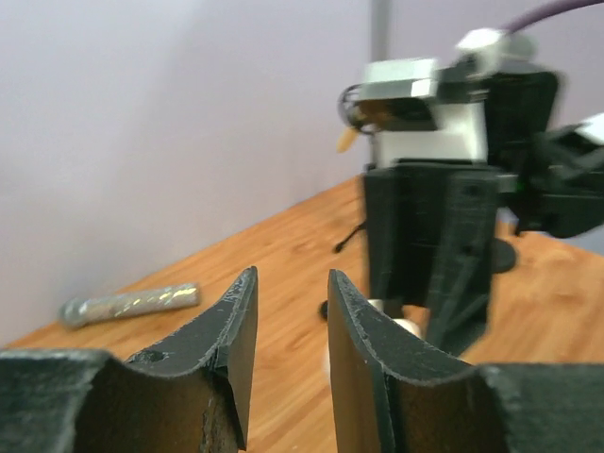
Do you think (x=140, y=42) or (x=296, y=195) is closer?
(x=140, y=42)

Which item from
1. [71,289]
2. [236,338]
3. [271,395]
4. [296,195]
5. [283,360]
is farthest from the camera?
[296,195]

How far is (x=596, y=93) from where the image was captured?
71.9cm

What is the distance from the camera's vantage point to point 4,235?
0.613 meters

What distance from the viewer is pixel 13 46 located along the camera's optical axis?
546mm

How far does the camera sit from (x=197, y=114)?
0.757 m

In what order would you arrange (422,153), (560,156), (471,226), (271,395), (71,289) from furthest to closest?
(71,289) > (271,395) > (560,156) > (422,153) > (471,226)

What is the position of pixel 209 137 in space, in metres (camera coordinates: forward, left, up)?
(0.789, 0.180, 0.173)

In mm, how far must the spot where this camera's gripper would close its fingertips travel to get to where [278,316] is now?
547

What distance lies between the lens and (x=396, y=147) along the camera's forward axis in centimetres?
24.6

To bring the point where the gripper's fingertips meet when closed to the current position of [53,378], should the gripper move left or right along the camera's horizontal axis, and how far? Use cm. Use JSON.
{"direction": "left", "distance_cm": 1.8}

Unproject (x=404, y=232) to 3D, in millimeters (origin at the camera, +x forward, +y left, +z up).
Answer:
(253, -63, -4)

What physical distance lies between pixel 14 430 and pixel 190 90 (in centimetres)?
76.9

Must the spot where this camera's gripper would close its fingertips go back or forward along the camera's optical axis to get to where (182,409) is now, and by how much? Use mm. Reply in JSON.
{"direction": "back", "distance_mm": 99}

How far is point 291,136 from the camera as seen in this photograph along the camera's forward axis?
927mm

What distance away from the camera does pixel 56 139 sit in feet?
2.024

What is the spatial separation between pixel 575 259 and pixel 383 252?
2.258ft

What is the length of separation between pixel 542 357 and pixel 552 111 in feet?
1.383

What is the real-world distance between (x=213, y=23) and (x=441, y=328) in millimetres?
694

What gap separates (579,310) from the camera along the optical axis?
2.105 ft

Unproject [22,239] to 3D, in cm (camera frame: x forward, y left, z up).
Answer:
(63.1, 44.0, -2.0)

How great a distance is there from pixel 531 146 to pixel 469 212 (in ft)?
0.390

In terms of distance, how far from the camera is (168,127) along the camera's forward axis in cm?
72.9

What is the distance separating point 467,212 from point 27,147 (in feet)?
2.077

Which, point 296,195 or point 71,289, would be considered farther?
point 296,195

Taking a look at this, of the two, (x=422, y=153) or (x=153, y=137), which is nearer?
(x=422, y=153)

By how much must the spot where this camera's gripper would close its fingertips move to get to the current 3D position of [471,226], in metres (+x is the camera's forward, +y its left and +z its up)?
(0.065, -0.092, 0.019)
